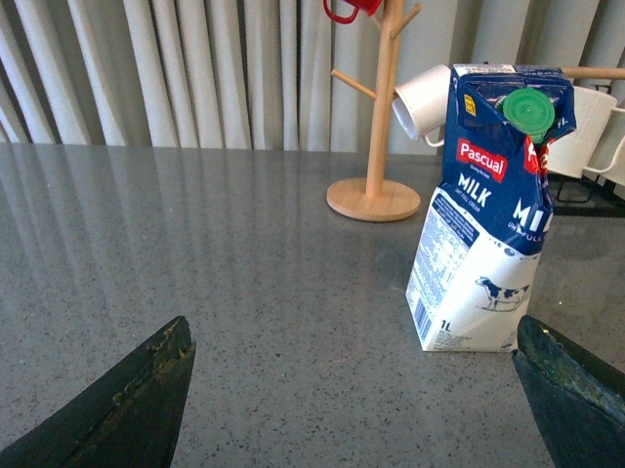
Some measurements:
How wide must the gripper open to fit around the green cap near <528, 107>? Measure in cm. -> 2.9 centimetres
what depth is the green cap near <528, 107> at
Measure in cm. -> 22.0 centimetres
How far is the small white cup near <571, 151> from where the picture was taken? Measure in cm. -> 46.3 centimetres
